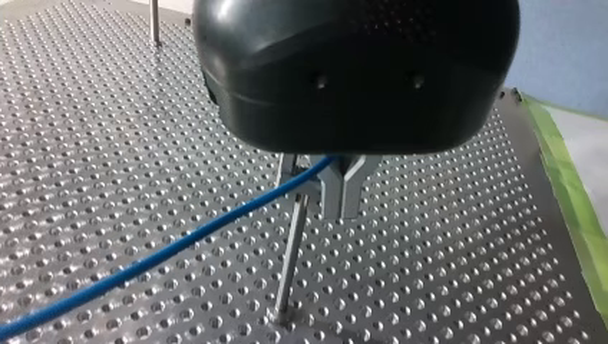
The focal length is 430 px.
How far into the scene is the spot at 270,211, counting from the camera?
39 cm.
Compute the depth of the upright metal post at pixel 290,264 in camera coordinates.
27 cm.
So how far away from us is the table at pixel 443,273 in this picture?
37 cm.
